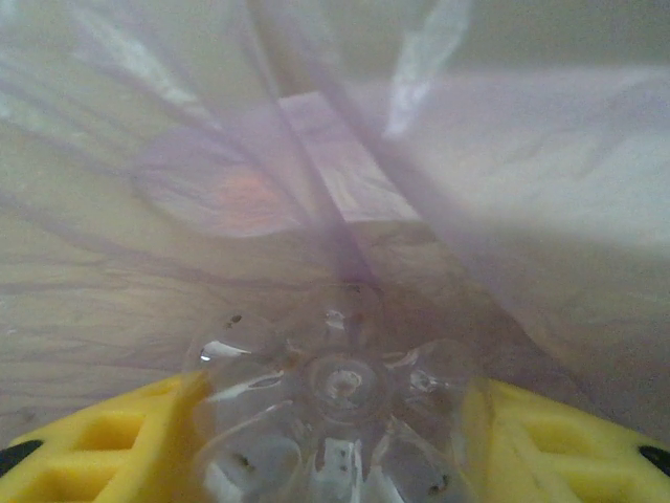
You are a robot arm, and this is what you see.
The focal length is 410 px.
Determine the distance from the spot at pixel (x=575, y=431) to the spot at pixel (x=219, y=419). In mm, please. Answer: 63
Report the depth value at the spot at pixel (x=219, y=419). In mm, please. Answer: 75
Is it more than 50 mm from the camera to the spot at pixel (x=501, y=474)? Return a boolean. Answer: True
